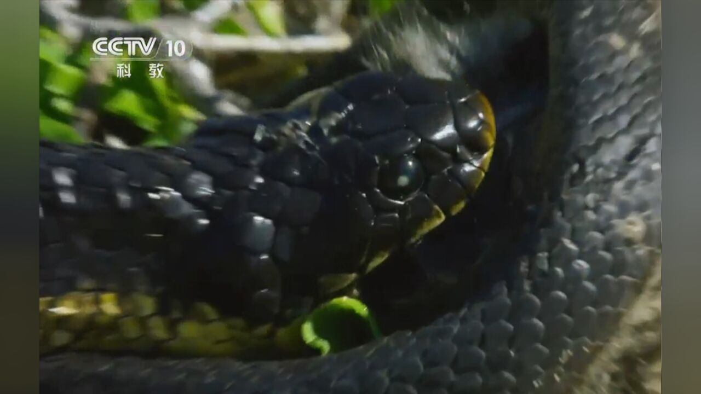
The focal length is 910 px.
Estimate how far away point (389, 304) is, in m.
0.137
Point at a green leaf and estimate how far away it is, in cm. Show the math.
Position in the image: (339, 326)
Edges: (302, 333), (374, 319)
Span in pixels = sqrt((374 - 302)^2 + (333 - 319)^2) = 73 px
Actual span ≈ 1.1 cm
Depth = focal length * actual span / span in pixels = 910 * 1.1 / 73 = 13.7 cm
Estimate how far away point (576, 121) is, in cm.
14.1
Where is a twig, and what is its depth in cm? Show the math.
Position in the image: (272, 44)
Edges: (190, 41), (349, 44)
Span in pixels = sqrt((349 - 190)^2 + (44 - 41)^2) = 159 px
Actual span ≈ 2.4 cm
Depth = focal length * actual span / span in pixels = 910 * 2.4 / 159 = 13.7 cm
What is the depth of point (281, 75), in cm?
13.6
